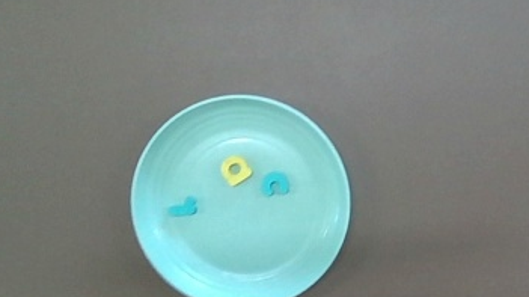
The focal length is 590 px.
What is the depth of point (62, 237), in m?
0.553
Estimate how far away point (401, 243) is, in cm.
56.9
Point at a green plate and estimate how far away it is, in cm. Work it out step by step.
Position in the image: (247, 244)
Edges: (131, 202), (348, 202)
Apparent size = 348 − 131 = 217 px
True size ≈ 19.7 cm
Distance from the camera = focal length × true size ÷ apparent size = 590 × 19.7 ÷ 217 = 53.6 cm
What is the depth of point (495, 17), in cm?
54.8
